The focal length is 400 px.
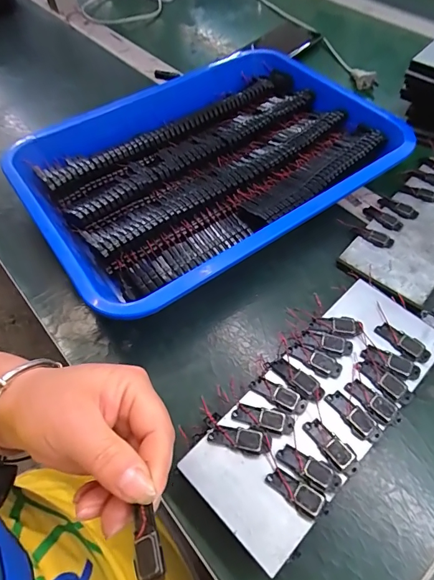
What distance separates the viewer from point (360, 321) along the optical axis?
297 mm

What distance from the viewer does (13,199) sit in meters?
0.449

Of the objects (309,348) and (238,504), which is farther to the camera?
(309,348)

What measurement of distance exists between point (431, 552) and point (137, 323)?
252 millimetres

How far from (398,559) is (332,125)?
397 millimetres

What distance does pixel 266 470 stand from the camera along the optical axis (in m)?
0.246

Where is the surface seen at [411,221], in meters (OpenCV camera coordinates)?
(0.189, -0.067, 0.378)

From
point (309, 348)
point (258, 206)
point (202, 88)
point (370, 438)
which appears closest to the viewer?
point (370, 438)

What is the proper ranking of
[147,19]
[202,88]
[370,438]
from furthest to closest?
1. [147,19]
2. [202,88]
3. [370,438]

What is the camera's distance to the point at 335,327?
0.965 ft

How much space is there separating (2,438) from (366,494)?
0.233 metres

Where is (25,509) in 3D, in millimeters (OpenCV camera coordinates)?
(-141, 161, 301)

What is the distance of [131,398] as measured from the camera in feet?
0.748

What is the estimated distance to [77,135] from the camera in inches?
18.38

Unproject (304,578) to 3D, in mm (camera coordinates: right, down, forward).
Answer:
(52, 170, 238)

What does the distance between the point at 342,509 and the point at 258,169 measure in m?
0.297

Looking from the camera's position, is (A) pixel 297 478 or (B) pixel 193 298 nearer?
(A) pixel 297 478

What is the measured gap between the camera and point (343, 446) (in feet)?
0.807

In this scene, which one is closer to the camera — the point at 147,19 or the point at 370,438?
the point at 370,438

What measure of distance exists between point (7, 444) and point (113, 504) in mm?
90

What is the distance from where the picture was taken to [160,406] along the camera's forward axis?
9.10 inches

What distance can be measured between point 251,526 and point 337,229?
26.3 centimetres

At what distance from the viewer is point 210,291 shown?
33.6 centimetres
